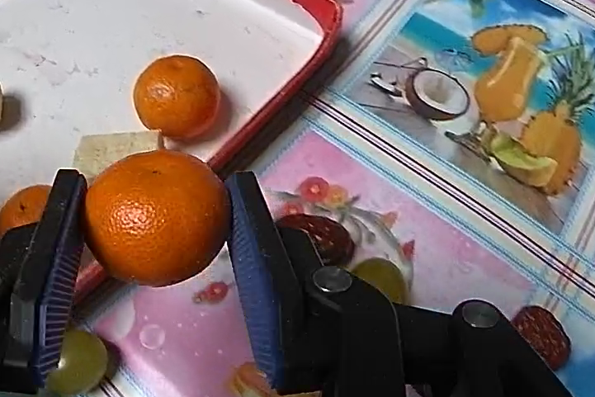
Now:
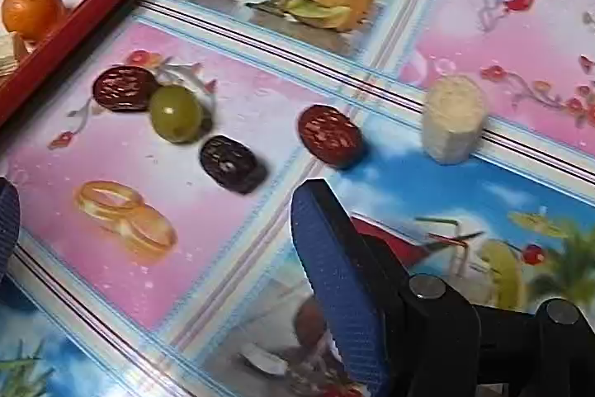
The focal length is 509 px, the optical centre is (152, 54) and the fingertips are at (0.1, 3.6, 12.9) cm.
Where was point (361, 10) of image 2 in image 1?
[567, 167]
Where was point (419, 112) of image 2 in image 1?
out of view
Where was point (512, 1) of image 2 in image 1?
out of view
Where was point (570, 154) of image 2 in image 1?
out of view
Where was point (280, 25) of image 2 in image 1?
[484, 173]
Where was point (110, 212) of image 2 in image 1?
out of view
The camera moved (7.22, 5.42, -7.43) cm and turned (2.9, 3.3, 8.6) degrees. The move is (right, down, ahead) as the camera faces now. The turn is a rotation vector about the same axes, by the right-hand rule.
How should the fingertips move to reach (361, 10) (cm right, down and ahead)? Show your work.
Match in image 1: (567, 167)
Lens distortion: too large to triangulate
Depth by eye: about 24.8 cm
Right of the camera: about 10.8 cm
Down from the camera: about -2.3 cm
Offset = (right, down, depth) - fingertips = (10.8, -2.3, 24.8) - (0.1, 3.6, 12.9) = (10.7, -5.9, 11.9) cm
Between the fingers? no
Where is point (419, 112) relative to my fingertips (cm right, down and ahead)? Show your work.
Match in image 1: out of view, so can't triangulate
Depth by eye: about 19.9 cm
Right of the camera: about 11.6 cm
Down from the camera: about 2.5 cm
Offset = (right, down, depth) - fingertips = (11.6, 2.5, 19.9) - (0.1, 3.6, 12.9) = (11.5, -1.1, 7.0) cm
Between the fingers? no
